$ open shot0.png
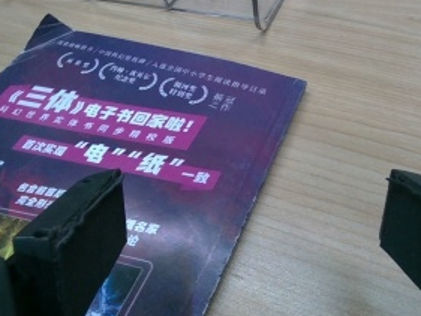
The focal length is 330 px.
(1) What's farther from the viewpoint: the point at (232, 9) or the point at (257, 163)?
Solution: the point at (232, 9)
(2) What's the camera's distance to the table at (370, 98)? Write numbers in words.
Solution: seventeen centimetres
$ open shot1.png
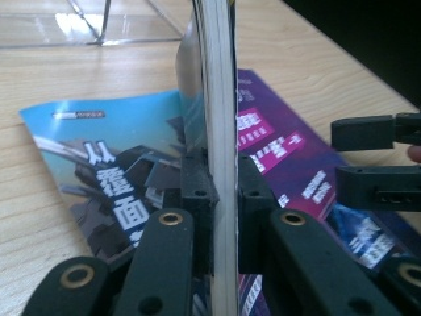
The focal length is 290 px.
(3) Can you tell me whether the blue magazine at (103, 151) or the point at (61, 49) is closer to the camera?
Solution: the blue magazine at (103, 151)
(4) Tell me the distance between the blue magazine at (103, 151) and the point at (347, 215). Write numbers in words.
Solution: fifteen centimetres
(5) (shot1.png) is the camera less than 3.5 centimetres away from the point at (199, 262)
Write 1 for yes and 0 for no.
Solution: 0
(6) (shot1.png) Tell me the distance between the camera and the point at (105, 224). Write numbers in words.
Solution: eleven centimetres
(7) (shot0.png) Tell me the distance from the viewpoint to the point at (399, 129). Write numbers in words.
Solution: sixteen centimetres
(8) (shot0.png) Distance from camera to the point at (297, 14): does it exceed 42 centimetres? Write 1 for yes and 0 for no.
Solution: 0
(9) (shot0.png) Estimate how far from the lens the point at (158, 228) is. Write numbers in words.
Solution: fourteen centimetres
